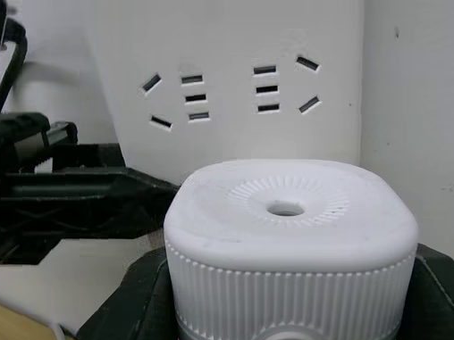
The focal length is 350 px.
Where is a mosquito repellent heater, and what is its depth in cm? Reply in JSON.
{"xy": [287, 268], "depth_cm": 6.4}
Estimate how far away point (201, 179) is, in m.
0.097
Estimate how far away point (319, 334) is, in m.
0.068
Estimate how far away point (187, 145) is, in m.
0.121
